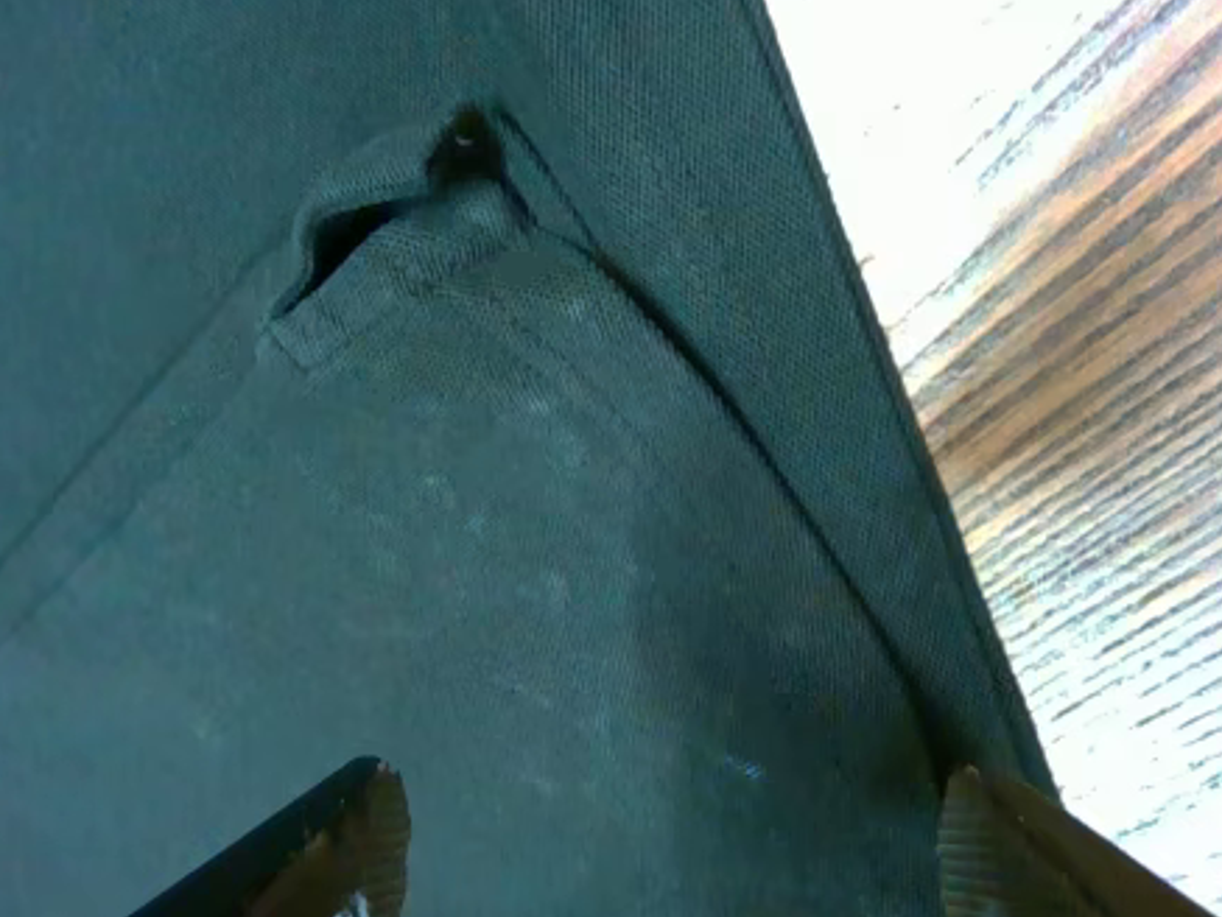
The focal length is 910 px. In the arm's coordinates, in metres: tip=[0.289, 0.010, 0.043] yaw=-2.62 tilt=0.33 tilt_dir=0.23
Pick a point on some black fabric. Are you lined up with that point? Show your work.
Black fabric: pixel (420, 476)
Spot straight below the gripper: (777, 596)
Error right in the picture ≈ -0.064 m
Error up in the picture ≈ 0.013 m
Picture right, in the arm's axes = (cos(yaw), sin(yaw)) = (cos(-2.62), sin(-2.62)) = (-0.867, -0.498)
Picture up, in the arm's axes = (-sin(yaw), cos(yaw)) = (0.498, -0.867)
Move = error right × picture right + error up × picture up = -0.064 × (-0.867, -0.498) + 0.013 × (0.498, -0.867) = (0.062, 0.021) m
New position = tip + move = (0.289, 0.010) + (0.062, 0.021) = (0.351, 0.031) m
Length of the move = √(0.062² + 0.021²) = 0.065 m
Lined up (within 0.02 m)? 0.065 ≥ 0.02, so no
